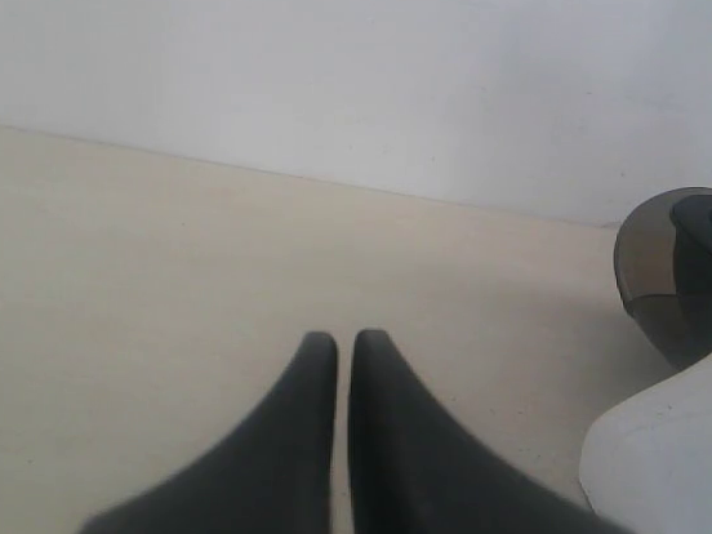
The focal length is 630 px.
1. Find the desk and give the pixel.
(136, 272)
